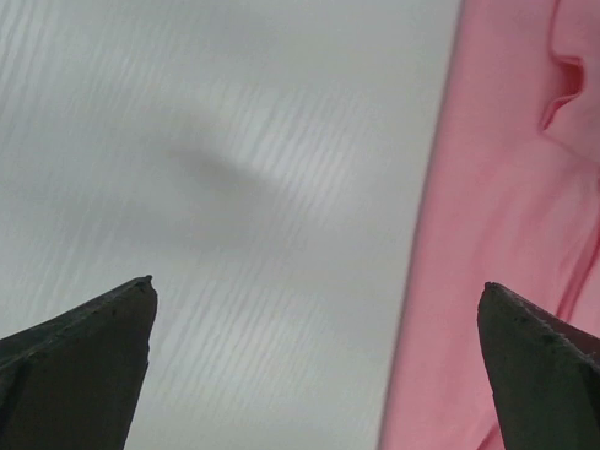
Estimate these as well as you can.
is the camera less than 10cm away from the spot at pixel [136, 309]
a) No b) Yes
a)
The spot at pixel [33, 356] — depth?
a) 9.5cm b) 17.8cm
a)
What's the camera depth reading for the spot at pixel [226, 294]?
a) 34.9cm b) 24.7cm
b)
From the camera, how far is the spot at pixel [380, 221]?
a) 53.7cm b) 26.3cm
b)
